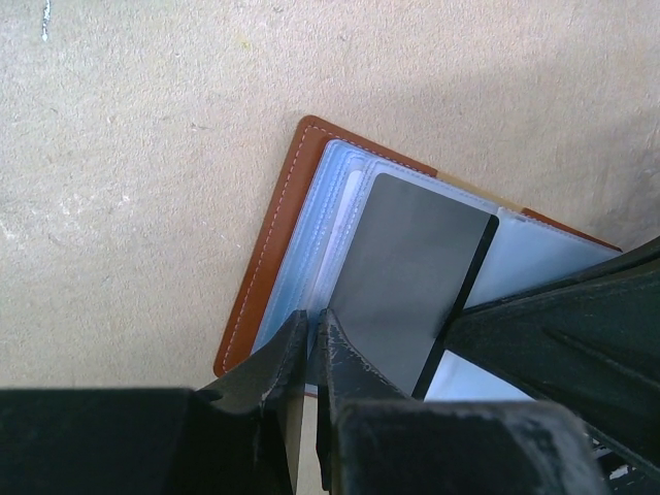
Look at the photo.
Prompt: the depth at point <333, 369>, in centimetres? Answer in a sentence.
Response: Point <333, 369> is at a depth of 8.8 cm.

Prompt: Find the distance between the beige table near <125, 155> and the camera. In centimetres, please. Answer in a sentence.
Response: The beige table near <125, 155> sits 13.7 cm from the camera.

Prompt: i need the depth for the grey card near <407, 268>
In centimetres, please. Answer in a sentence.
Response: The grey card near <407, 268> lies at roughly 15.3 cm from the camera.

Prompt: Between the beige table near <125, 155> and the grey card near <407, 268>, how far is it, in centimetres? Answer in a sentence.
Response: Between the grey card near <407, 268> and the beige table near <125, 155>, the distance is 10.9 cm.

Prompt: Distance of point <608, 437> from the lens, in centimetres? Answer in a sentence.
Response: The depth of point <608, 437> is 12.4 cm.

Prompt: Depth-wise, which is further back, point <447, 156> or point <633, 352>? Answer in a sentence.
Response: Given point <447, 156> and point <633, 352>, the farther one from the lens is point <447, 156>.

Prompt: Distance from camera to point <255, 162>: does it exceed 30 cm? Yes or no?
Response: no

